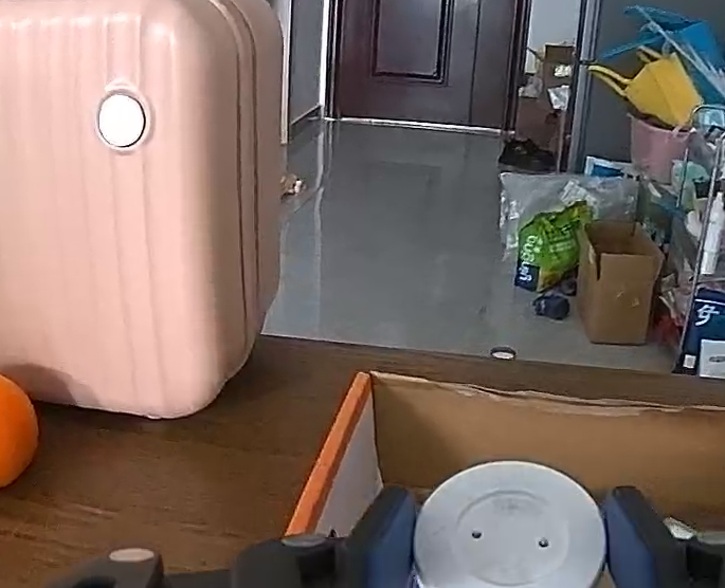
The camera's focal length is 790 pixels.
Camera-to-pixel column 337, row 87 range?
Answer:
4.77 m from the camera.
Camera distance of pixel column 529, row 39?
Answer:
4.40 m, roughly.
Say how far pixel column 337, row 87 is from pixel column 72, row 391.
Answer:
4.53 m
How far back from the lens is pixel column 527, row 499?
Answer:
Close to 0.15 m.
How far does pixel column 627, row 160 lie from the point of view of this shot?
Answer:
That's 2.79 m.
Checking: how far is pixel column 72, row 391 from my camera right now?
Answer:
Its depth is about 0.44 m.
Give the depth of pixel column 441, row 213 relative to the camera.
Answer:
About 3.32 m from the camera.
